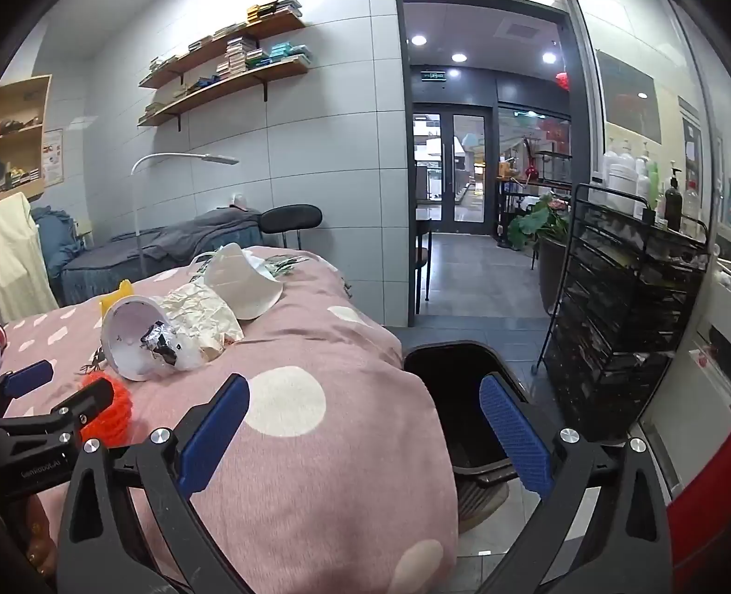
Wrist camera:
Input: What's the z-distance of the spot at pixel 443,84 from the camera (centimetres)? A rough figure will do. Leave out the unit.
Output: 326
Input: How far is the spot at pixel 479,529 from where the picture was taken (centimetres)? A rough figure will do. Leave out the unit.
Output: 56
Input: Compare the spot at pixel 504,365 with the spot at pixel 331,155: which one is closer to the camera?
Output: spot at pixel 504,365
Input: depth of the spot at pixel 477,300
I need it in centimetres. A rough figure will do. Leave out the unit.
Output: 219
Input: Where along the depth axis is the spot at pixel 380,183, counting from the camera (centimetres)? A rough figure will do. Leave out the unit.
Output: 131
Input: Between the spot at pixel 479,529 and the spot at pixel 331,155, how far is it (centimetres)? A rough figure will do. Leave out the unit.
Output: 162
